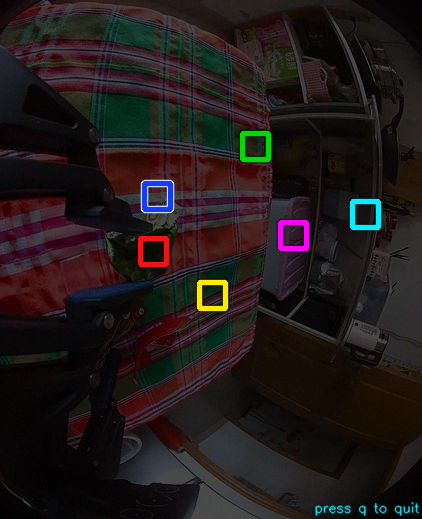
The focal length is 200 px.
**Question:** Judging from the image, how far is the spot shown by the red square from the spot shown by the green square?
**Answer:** About 22.0cm

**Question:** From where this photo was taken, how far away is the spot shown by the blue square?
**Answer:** About 17.5cm

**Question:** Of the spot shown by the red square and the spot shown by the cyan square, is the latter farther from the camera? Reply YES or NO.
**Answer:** YES

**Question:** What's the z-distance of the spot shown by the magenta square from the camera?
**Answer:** About 86.6cm

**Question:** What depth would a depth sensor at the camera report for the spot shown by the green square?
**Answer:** About 24.1cm

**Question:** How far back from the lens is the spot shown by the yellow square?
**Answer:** About 26.7cm

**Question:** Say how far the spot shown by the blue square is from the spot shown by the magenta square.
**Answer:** About 84.3cm

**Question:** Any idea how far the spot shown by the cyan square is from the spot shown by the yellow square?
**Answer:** About 108.9cm

